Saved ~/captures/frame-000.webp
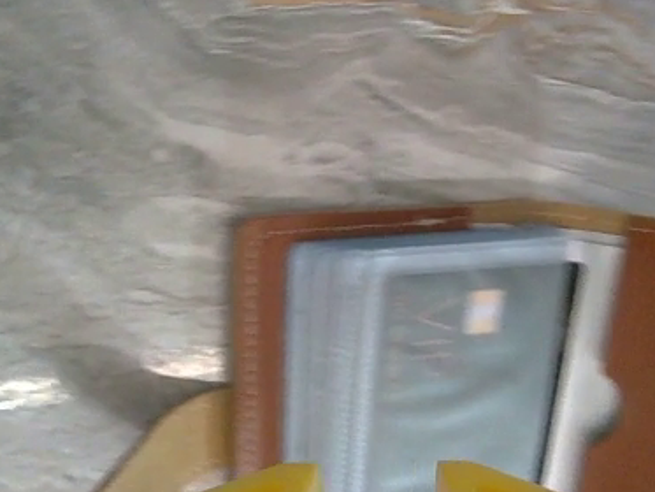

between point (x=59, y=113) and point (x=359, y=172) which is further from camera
point (x=359, y=172)
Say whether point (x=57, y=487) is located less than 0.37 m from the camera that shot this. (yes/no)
Yes
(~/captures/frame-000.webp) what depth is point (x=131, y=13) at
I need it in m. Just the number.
0.130
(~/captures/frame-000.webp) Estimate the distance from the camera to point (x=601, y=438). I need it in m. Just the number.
0.184
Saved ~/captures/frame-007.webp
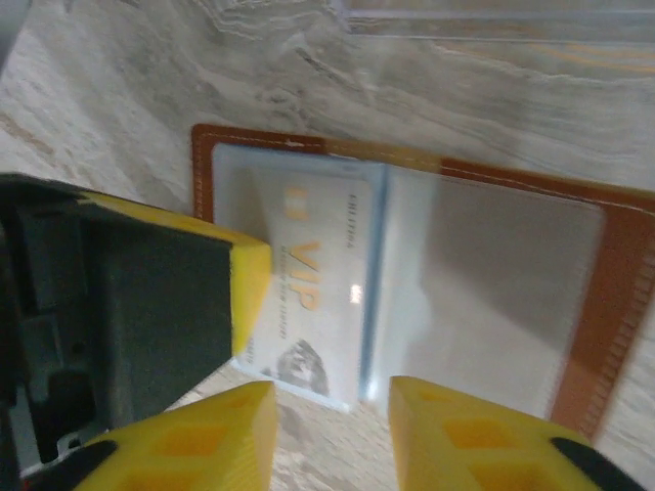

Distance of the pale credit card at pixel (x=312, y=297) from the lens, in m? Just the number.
0.148
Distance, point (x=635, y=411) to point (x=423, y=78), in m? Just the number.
0.126
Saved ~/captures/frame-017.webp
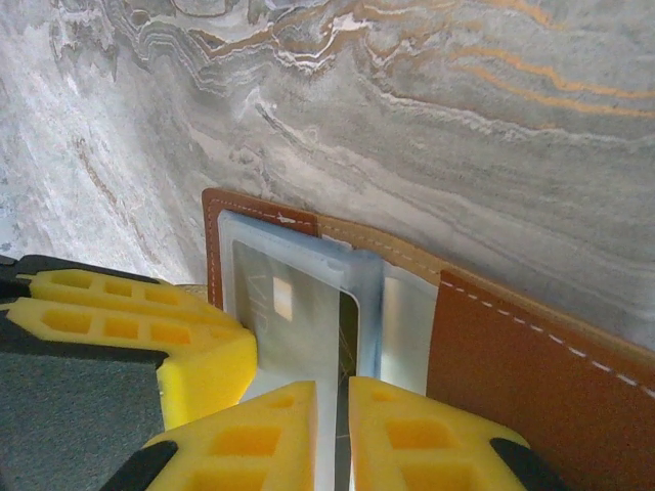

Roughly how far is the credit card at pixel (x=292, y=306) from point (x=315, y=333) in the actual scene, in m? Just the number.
0.010
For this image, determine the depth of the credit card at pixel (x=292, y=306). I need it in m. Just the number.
0.104
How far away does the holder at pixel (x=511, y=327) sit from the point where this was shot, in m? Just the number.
0.068
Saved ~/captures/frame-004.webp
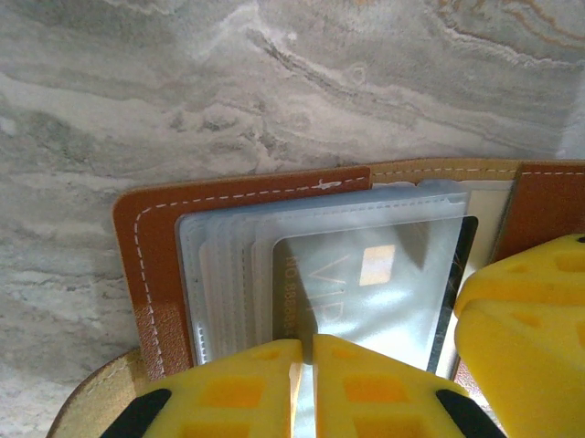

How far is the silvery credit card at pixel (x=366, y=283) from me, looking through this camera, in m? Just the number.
0.088
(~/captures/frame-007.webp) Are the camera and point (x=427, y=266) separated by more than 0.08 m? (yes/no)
Yes
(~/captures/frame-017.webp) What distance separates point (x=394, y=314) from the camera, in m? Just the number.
0.093
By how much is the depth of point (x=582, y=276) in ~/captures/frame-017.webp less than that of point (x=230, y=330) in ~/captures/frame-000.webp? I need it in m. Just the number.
0.090
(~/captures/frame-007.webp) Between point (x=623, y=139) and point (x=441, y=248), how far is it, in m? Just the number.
0.059
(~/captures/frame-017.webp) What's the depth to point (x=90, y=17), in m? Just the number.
0.191
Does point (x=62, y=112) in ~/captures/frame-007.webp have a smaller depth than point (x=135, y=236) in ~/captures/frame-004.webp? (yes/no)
No
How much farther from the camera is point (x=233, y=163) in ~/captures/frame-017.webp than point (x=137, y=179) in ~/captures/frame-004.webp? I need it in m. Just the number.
0.062
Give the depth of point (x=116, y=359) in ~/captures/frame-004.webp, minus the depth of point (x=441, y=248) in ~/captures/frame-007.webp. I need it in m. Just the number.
-0.051
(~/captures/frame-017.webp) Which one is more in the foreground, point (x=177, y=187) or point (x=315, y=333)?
point (x=315, y=333)
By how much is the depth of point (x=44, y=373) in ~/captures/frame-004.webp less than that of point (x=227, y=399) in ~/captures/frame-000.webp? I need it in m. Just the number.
0.078
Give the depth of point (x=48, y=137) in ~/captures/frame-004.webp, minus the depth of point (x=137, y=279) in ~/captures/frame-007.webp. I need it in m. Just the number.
-0.030
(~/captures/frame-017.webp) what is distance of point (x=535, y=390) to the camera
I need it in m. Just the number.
0.067
